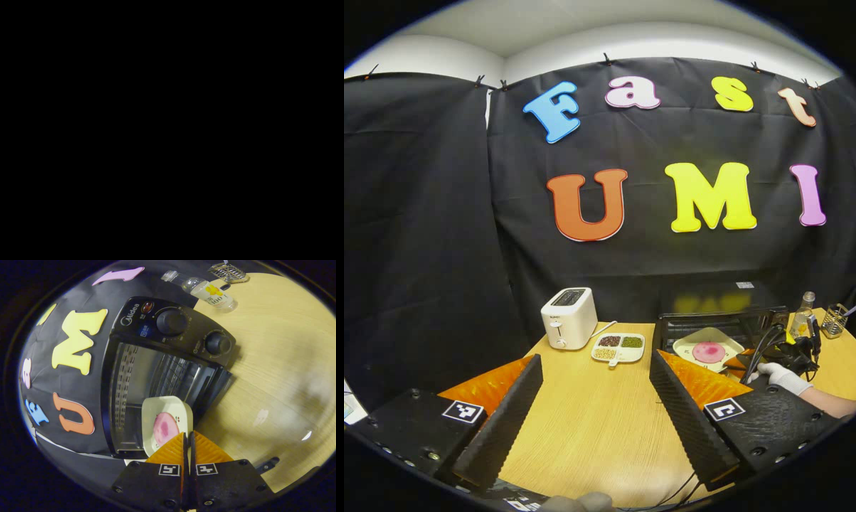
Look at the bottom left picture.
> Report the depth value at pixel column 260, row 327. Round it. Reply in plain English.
Close to 13 centimeters.
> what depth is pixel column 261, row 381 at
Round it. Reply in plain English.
Roughly 13 centimeters from the viewpoint.
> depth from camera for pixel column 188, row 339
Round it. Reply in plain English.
The camera is 12 centimeters from pixel column 188, row 339.
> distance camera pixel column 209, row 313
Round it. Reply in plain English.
The depth is 27 centimeters.
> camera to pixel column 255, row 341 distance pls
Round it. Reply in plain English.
I'd say 14 centimeters.
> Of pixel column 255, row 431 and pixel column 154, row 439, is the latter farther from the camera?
yes
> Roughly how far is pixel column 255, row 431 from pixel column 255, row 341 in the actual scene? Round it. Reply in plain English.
Roughly 17 centimeters.
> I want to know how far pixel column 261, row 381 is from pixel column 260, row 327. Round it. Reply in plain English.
roughly 12 centimeters
